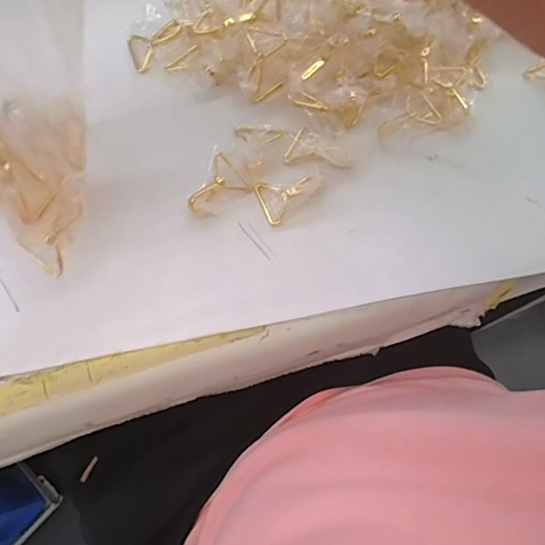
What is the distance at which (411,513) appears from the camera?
25.7 centimetres

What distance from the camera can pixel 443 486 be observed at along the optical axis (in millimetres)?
258

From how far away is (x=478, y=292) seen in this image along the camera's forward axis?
0.436 metres

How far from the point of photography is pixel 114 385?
0.411 metres

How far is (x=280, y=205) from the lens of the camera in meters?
0.450

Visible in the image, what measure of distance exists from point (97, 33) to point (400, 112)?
1.102 feet

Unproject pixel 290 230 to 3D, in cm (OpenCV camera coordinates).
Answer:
(1.7, -3.9, 44.7)

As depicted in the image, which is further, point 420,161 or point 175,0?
point 175,0

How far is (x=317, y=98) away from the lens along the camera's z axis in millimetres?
474

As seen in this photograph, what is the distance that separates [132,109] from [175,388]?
11.67 inches

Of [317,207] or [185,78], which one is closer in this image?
[317,207]

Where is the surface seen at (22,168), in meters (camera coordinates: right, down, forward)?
(-0.196, -0.081, 0.374)

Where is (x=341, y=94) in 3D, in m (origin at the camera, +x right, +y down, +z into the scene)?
(0.067, -0.172, 0.464)

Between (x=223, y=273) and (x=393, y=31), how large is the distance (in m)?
0.280

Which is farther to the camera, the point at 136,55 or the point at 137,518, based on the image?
the point at 137,518

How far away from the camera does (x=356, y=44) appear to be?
0.457m

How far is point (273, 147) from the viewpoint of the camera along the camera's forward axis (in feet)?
1.561

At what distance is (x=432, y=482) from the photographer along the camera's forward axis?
266 millimetres

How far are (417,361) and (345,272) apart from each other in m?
0.226

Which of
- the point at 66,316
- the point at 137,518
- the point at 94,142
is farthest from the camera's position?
the point at 137,518

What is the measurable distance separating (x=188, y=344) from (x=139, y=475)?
0.284m

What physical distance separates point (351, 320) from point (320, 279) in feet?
0.163

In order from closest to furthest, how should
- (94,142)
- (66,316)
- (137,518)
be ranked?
(66,316), (94,142), (137,518)
